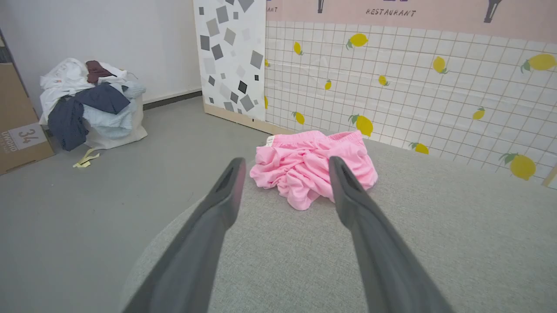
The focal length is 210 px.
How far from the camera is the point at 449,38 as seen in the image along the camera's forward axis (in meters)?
0.714

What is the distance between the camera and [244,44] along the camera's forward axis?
3.785 ft

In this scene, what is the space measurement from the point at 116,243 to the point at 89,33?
4.031 feet

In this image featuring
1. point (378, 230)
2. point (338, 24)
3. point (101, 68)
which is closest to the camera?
point (378, 230)

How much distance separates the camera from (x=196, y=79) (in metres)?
1.846

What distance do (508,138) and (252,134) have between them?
1.167 m

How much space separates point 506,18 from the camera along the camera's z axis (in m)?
0.616

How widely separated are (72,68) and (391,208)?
4.500ft

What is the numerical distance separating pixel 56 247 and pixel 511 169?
1.603 meters

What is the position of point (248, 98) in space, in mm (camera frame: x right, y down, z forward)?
(-175, -300, 1298)

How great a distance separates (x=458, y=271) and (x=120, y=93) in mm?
1255

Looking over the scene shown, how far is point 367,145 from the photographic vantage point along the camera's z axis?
48.5 cm

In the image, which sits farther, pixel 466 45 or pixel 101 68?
pixel 101 68

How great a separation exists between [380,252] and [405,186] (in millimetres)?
342

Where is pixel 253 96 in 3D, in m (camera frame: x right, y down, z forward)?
(-0.146, -0.304, 1.273)

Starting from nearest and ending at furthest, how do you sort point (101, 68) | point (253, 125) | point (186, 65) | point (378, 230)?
point (378, 230)
point (101, 68)
point (253, 125)
point (186, 65)

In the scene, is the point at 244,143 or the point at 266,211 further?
the point at 244,143

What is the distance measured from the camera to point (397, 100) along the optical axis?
876mm

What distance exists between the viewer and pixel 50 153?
3.381 ft

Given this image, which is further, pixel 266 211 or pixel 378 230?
pixel 266 211

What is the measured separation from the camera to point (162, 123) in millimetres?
1449

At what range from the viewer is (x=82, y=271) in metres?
0.576

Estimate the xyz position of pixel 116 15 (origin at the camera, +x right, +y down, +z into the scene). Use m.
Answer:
(-0.975, -0.799, 1.245)
